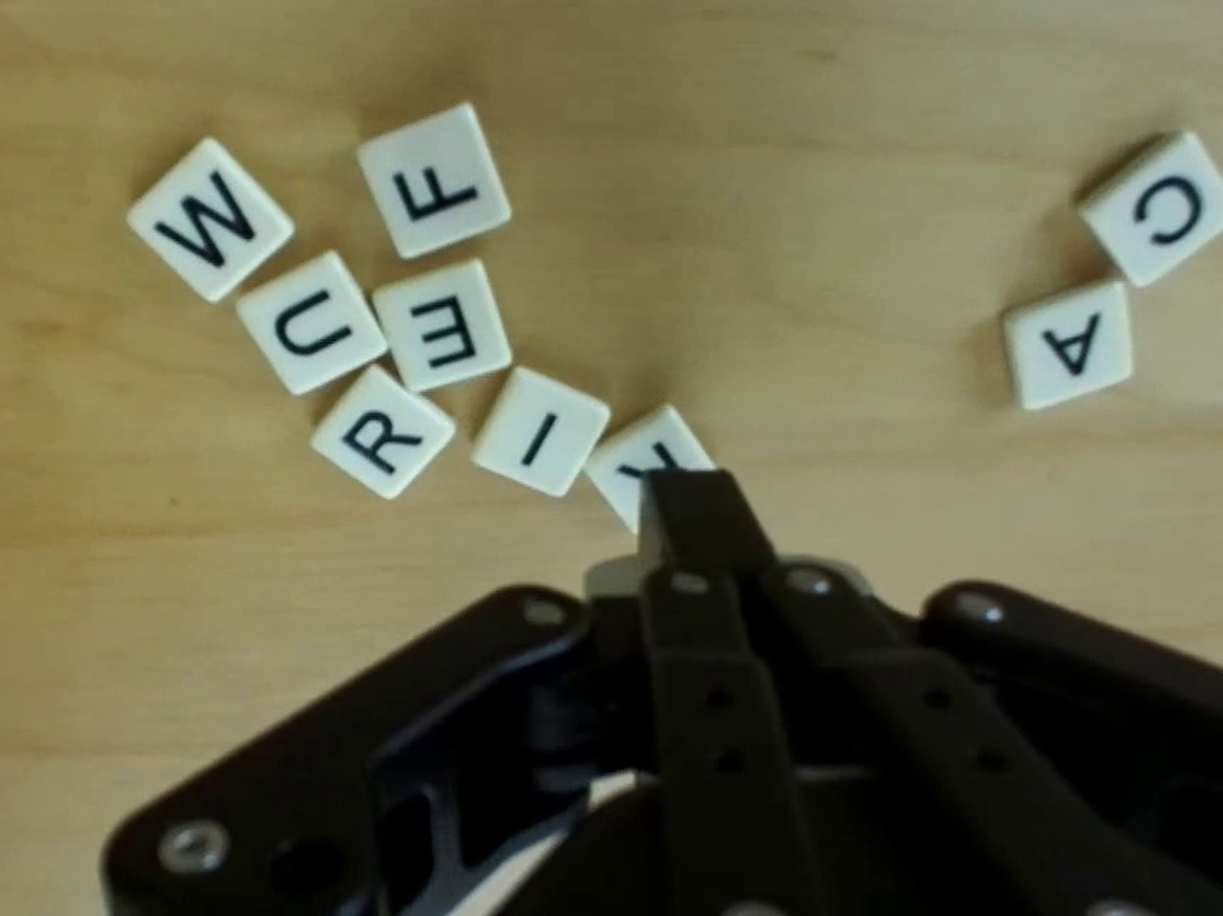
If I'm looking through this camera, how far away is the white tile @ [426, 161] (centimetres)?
15.6 cm.
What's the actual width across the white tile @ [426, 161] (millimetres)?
19 mm.
